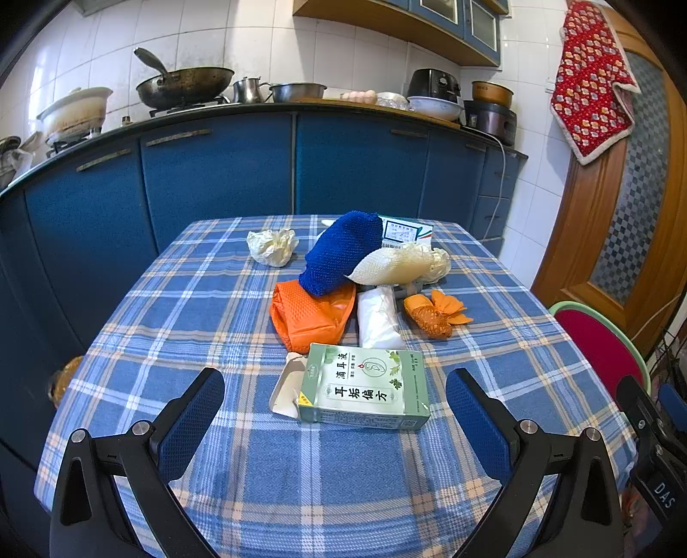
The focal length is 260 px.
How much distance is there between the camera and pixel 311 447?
0.497ft

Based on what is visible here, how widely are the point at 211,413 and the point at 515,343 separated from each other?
0.896 ft

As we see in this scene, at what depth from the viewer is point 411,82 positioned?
0.895 m

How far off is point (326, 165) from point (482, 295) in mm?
535

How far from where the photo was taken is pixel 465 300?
290 millimetres

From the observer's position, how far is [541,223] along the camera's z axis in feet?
3.518

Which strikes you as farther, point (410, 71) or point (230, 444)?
point (410, 71)

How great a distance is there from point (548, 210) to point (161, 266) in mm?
1574

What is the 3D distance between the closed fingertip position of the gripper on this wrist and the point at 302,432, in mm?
70

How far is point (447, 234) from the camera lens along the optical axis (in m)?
0.467

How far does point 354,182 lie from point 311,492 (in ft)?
2.427

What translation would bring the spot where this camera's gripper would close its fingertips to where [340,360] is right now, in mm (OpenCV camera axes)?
(2, 12, 50)

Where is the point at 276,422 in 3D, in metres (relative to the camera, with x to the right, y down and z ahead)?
(-0.042, 0.090, 0.164)

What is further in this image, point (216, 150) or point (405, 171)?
point (405, 171)

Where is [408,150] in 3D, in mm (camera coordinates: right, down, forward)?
(223, -453, 731)

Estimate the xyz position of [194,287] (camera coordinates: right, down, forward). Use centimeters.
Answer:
(-17.6, -0.6, 29.2)

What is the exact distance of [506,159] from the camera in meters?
0.978

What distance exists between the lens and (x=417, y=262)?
0.247 m

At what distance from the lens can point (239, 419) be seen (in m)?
0.163

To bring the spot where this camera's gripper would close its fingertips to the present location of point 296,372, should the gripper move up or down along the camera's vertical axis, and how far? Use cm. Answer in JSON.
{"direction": "down", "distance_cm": 2.4}

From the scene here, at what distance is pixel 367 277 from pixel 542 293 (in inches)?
54.31

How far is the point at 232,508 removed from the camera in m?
0.109

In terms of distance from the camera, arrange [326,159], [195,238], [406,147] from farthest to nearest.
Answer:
[406,147] > [326,159] > [195,238]

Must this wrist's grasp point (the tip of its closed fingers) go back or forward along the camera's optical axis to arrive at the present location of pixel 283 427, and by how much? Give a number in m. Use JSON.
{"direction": "forward", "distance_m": 0.031}

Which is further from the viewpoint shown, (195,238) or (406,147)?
(406,147)

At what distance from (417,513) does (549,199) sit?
1498 millimetres

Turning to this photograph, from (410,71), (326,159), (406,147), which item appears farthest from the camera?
(410,71)
